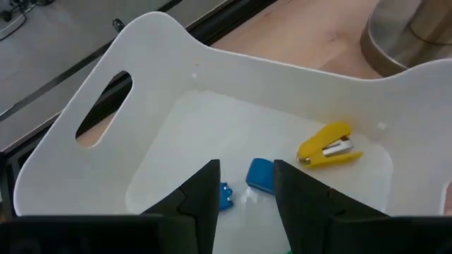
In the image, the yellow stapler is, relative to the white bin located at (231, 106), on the right.
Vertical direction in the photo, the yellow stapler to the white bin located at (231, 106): up.
